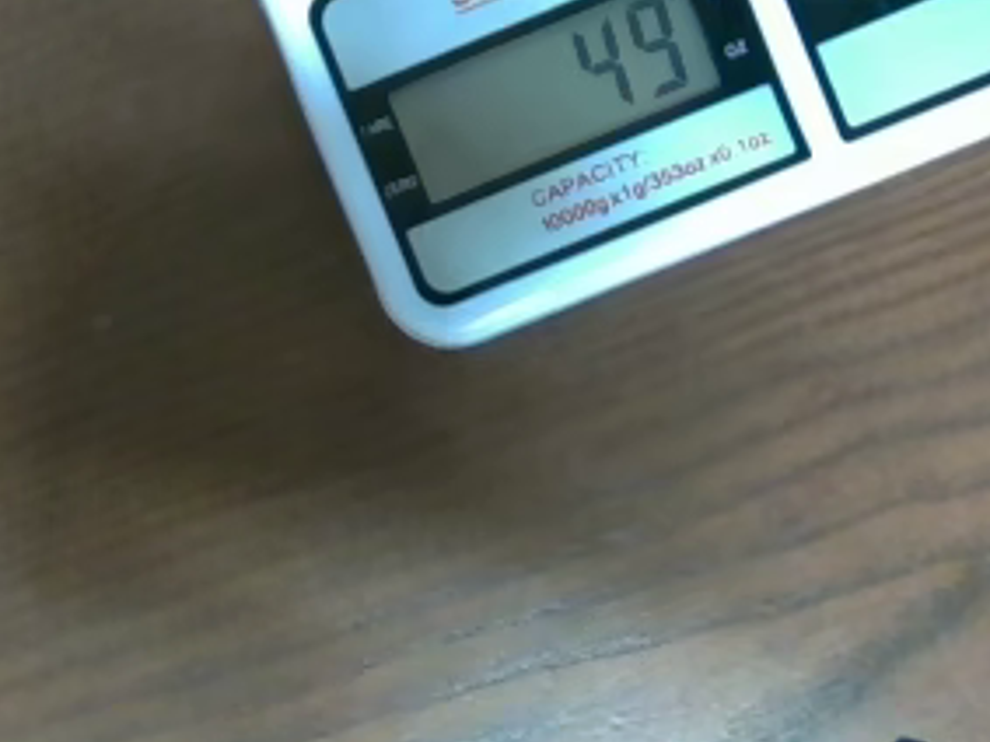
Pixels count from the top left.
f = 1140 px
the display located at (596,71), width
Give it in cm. 2.0
